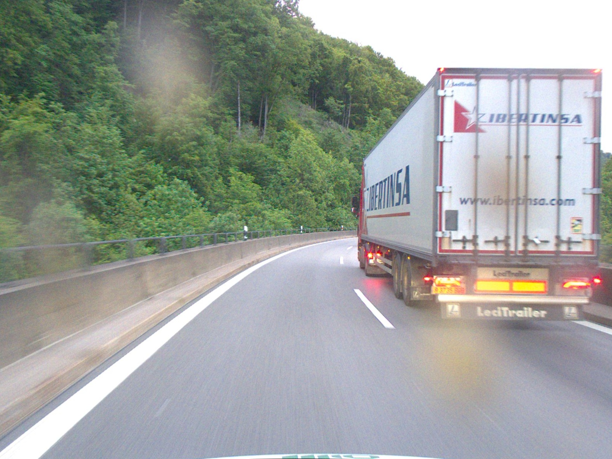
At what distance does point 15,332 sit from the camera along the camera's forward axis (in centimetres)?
618

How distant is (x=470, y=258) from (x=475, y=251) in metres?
0.14

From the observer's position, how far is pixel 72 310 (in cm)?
783

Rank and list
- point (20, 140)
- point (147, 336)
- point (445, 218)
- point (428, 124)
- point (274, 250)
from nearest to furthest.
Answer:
point (147, 336)
point (445, 218)
point (428, 124)
point (274, 250)
point (20, 140)

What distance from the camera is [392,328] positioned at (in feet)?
31.7

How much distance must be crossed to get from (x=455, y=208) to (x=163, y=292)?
22.1 ft

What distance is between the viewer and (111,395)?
556cm

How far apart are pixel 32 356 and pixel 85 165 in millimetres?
67963

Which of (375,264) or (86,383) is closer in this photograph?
(86,383)

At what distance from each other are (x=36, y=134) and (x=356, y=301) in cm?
6366

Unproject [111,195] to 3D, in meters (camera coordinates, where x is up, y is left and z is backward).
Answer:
(3.80, 22.93, -72.40)

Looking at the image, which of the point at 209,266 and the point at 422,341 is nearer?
the point at 422,341

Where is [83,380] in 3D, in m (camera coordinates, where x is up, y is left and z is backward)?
(-1.42, 2.19, -6.05)

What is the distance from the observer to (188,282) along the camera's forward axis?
15.7m

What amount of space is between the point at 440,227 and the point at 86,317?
5.25m

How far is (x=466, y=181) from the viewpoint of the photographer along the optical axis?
888 cm

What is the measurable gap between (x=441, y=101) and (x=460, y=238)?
1.88 m

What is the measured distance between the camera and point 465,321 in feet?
29.6

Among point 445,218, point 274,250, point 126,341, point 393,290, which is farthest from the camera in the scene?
point 274,250

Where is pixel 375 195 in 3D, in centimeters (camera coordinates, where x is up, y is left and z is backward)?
(98, -208, -1840)

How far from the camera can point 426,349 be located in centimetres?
810

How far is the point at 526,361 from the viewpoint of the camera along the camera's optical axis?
7.45 m

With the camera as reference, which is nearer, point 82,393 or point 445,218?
point 82,393
